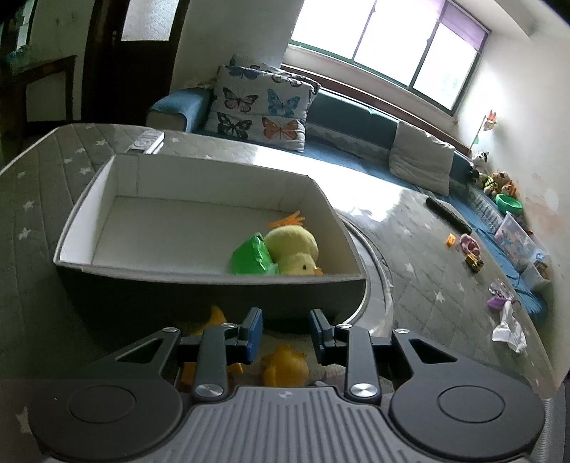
Q1. How far is the remote @ column 148, row 140 to the butterfly cushion @ column 262, row 107 in centimeters? Tell me briefly.
A1. Estimated: 115.7 centimeters.

Q2. Can you tell how far the butterfly cushion @ column 262, row 107 is from the camera in centimeters? Tell me briefly.
A2. Around 138.4 centimeters.

Q3. What's the straight distance from the yellow plush duck @ column 294, row 251 over to the white tissue @ column 508, row 329 in centimeters? Tell me briefly.
A3. Best guess: 39.1 centimeters.

Q4. How far back from the lens is the white tissue @ column 508, row 329 in centimeters? Tell me briefly.
A4. Roughly 31.8 centimeters.

